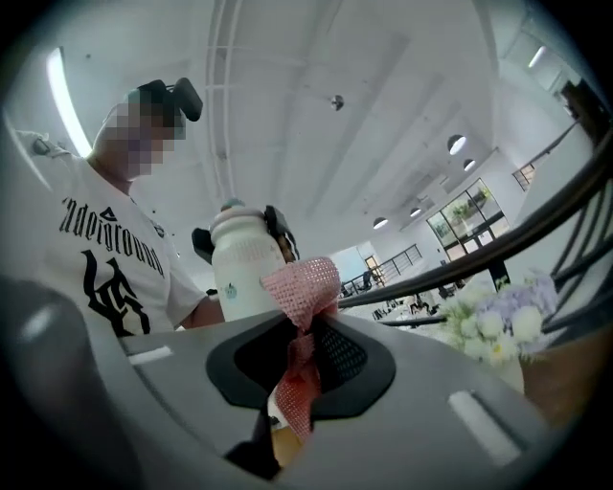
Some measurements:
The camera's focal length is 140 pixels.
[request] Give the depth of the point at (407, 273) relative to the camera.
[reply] 5.69 metres
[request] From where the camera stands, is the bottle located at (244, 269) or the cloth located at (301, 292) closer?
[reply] the cloth
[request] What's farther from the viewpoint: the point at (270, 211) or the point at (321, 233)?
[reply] the point at (321, 233)
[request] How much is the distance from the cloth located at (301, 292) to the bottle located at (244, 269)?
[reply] 0.07 metres
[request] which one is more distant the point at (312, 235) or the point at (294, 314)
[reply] the point at (312, 235)
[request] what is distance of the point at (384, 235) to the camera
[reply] 6.43 metres
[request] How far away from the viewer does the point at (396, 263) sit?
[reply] 5.89 metres
